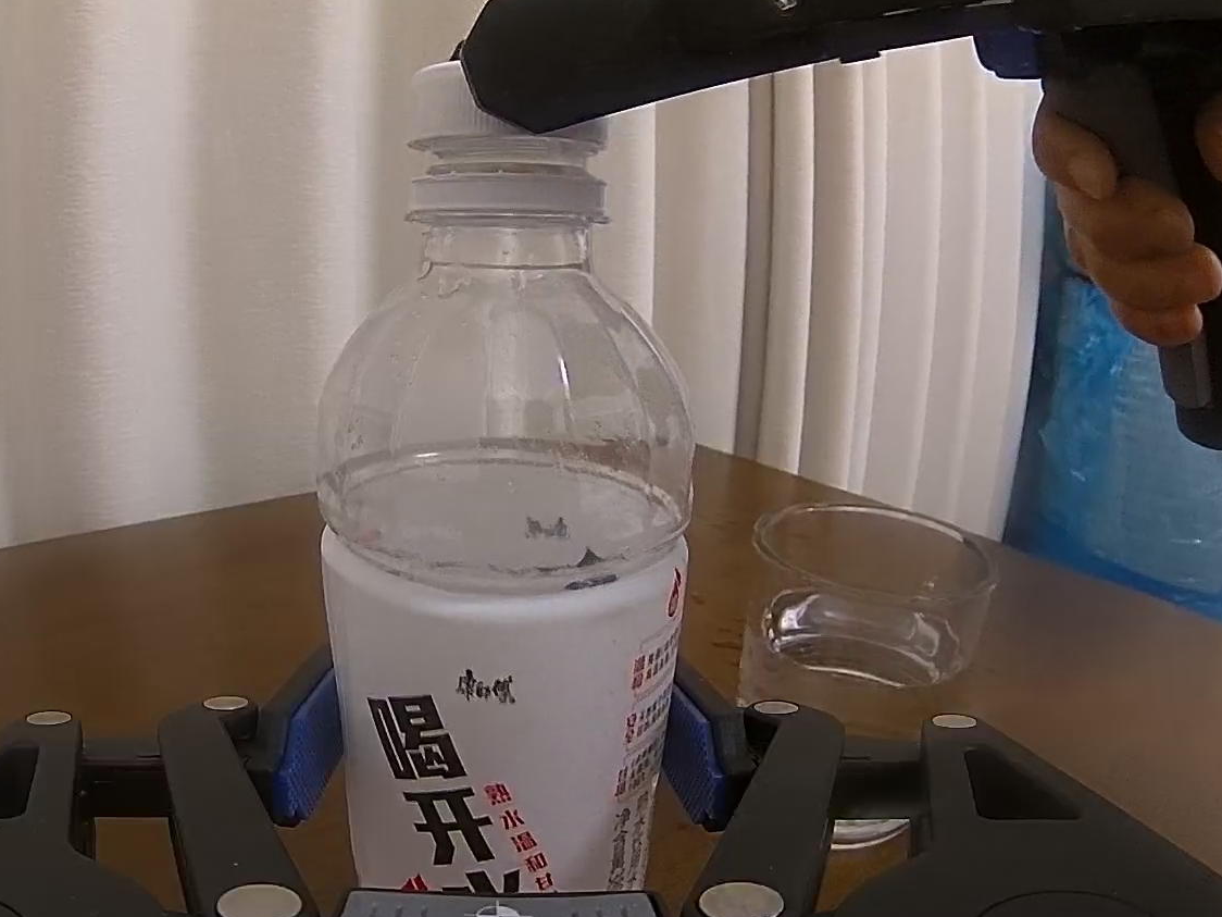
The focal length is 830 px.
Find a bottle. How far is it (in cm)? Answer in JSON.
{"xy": [501, 418], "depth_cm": 10.2}
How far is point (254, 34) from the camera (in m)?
0.443
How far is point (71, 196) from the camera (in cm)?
40.0
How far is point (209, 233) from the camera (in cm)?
47.3
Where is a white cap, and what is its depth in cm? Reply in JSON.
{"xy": [447, 109], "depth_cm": 9.7}
